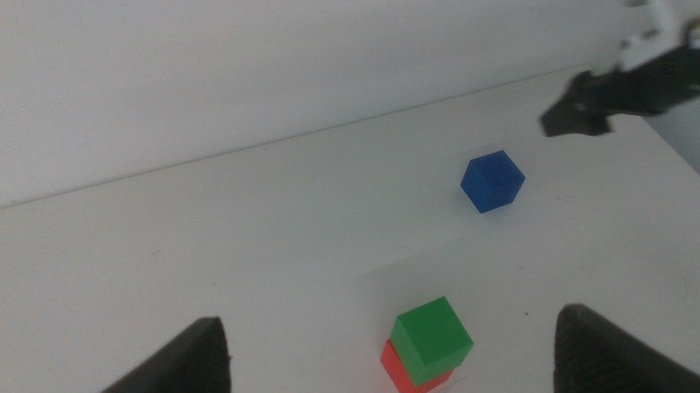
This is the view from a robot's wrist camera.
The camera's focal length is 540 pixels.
Which way should the end effector shift to line up with the green cube, left or right?
right
What is the depth value of the green cube?
45.7 cm
